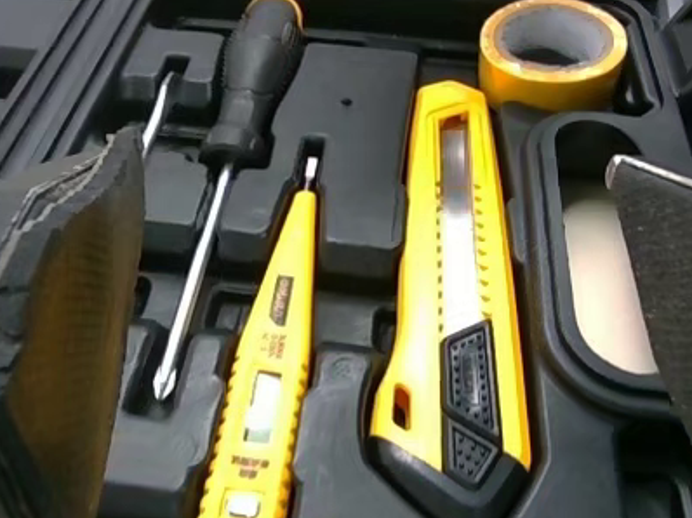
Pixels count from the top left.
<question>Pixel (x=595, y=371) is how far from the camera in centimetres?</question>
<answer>Around 16 cm</answer>
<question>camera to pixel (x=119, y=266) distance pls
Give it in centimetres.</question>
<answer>Around 8 cm</answer>
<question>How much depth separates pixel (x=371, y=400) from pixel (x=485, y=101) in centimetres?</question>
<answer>Around 6 cm</answer>
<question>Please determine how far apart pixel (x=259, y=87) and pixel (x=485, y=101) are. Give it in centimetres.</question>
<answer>Around 8 cm</answer>
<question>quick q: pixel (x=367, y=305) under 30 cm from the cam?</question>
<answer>Yes</answer>
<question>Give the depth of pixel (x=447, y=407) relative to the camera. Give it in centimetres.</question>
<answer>Around 15 cm</answer>
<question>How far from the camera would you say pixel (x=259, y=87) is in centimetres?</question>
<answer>Around 22 cm</answer>
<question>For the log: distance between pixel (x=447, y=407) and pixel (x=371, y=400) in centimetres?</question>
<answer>Around 2 cm</answer>
